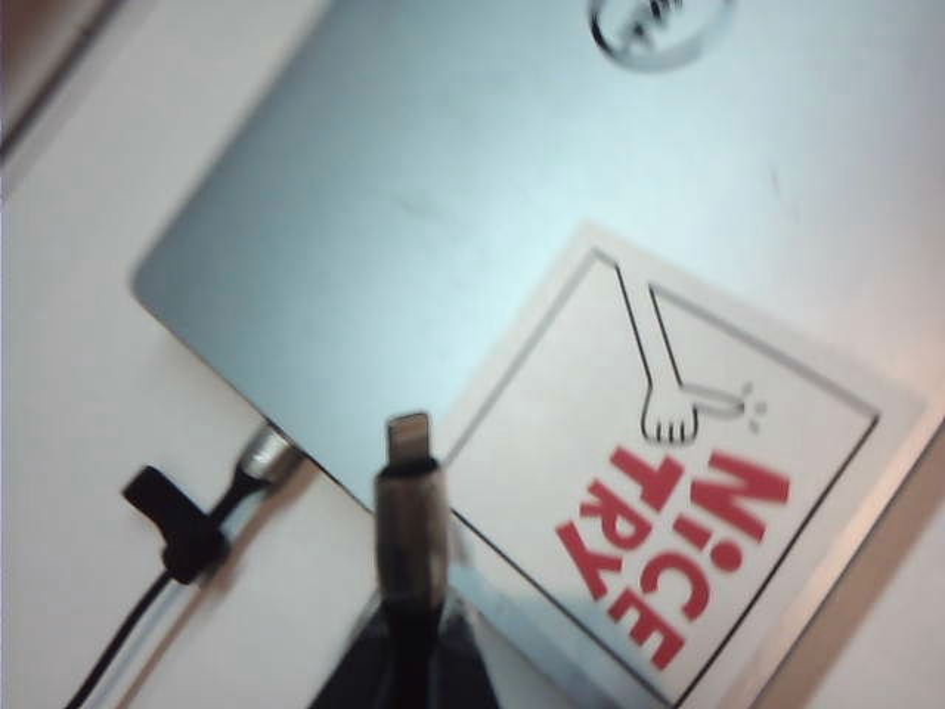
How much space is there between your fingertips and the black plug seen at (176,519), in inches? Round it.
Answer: approx. 6 in
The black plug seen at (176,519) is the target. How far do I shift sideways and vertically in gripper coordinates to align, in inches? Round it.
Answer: 4 in to the left and 3 in down
